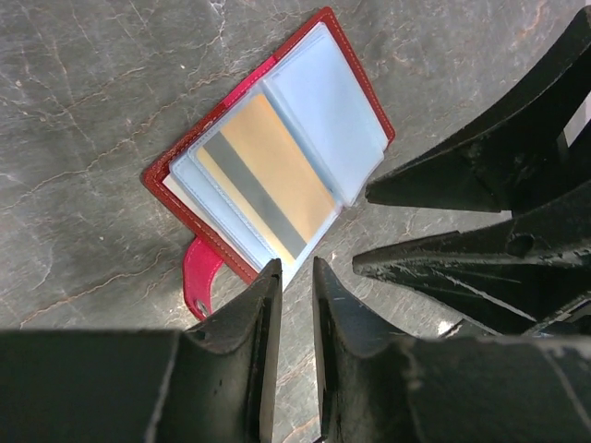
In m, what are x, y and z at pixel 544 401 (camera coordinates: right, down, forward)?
(0.021, 0.015, 0.030)

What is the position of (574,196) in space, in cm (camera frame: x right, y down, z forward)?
(8.3, -0.8, 10.8)

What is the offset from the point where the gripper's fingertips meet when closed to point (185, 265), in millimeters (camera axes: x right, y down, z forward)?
(-57, 2, 36)

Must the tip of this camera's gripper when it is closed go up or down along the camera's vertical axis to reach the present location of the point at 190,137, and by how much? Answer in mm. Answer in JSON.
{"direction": "up", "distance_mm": 63}

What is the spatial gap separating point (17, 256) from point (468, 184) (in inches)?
8.09

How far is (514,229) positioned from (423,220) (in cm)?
19.4

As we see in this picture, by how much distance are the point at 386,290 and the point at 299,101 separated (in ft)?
0.535

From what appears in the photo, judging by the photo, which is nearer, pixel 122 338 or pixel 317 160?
pixel 122 338

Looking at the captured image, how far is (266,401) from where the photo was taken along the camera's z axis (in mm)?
81

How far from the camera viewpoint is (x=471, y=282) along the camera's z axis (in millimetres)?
150

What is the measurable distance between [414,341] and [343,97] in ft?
0.723

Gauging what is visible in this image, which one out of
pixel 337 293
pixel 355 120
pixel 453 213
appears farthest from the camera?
pixel 453 213

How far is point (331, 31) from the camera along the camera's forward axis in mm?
231

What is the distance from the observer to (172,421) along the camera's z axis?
35 millimetres

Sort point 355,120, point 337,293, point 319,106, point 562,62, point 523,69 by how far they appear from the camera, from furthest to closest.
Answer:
point 523,69
point 355,120
point 319,106
point 562,62
point 337,293

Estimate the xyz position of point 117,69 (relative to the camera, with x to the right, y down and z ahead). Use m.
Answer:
(-0.083, -0.069, 0.162)

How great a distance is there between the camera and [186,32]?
0.180 metres

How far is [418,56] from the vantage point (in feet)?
0.968

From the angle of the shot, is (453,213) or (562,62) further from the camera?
(453,213)

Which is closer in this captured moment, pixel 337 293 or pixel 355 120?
pixel 337 293

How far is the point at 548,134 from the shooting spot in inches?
5.91

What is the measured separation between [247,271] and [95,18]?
14.0 centimetres

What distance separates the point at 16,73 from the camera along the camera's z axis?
0.141 m

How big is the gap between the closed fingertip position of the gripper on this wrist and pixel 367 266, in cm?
4.0

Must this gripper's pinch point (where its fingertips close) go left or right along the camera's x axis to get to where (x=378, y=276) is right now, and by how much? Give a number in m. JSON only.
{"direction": "right", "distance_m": 0.039}

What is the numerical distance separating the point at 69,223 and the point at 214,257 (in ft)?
0.228

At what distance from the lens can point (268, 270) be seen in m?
0.128
